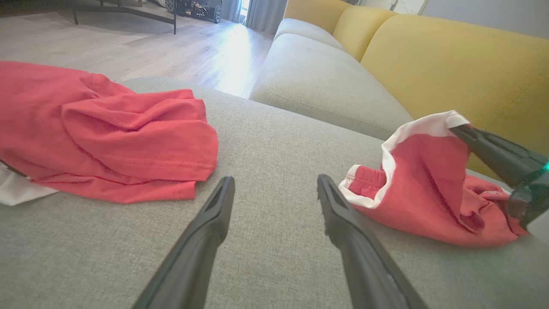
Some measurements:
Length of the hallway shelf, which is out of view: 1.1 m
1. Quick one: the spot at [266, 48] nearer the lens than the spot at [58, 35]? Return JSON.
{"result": false}
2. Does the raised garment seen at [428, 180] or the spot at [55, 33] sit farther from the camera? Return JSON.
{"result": "spot at [55, 33]"}
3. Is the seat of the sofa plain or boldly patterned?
Plain grey fabric
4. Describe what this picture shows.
Red fabric items with some white parts lie on a grey sofa with yellow back cushions, with dark gripper fingers in the foreground and another dark tool holding up the fabric on the right.
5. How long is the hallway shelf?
The hallway shelf is 1.1 m long.
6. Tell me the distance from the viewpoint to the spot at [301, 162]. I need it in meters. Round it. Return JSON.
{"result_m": 0.3}
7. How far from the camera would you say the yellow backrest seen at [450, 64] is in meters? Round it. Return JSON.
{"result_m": 0.7}
